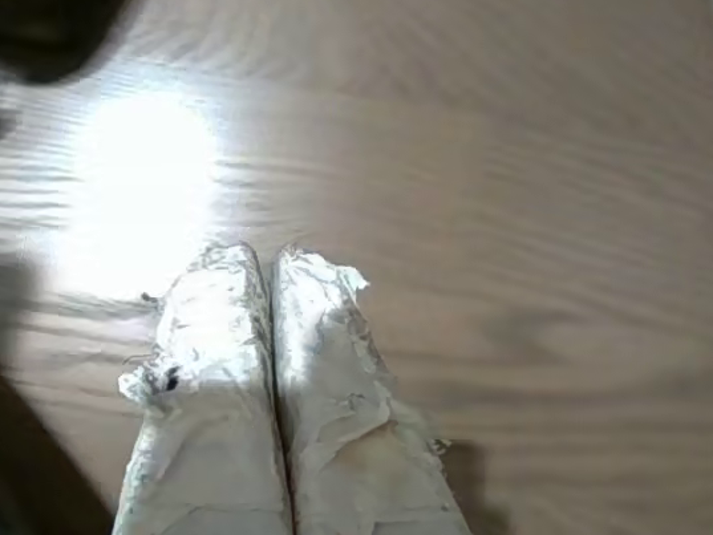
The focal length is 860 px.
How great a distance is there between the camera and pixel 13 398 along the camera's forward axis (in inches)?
23.83

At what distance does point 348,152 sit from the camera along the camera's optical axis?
0.65m

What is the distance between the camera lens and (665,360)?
0.67m

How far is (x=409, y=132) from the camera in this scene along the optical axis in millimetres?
654

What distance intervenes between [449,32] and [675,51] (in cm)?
16.1

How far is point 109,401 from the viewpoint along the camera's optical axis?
2.021 ft

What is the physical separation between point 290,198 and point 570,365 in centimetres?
23.8

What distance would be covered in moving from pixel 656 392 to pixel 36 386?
0.46 meters

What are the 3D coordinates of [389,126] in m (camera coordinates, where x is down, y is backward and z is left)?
(-0.102, -0.652, -0.021)

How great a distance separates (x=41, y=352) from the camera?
24.02 inches

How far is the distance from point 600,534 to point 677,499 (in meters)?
0.06

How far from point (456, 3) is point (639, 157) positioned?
173mm

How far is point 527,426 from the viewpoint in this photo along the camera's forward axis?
656mm

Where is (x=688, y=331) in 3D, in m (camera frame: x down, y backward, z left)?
(0.048, -0.675, -0.235)

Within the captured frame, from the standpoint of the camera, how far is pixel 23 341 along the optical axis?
23.97 inches

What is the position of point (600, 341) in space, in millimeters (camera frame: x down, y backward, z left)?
(56, -665, -173)

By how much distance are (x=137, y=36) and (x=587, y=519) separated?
1.598 ft

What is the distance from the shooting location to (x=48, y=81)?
2.043ft
